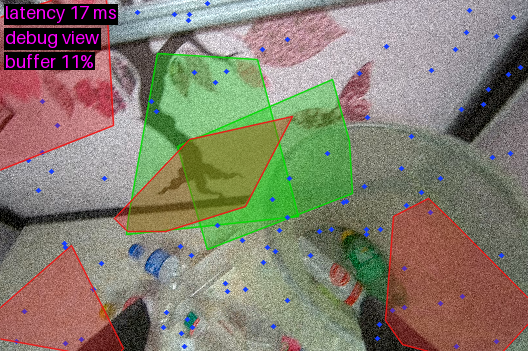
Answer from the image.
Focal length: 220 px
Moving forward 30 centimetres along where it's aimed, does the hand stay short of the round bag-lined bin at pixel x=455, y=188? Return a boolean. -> False
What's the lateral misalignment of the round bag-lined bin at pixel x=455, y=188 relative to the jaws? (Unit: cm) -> From here, 25.7 centimetres to the right.
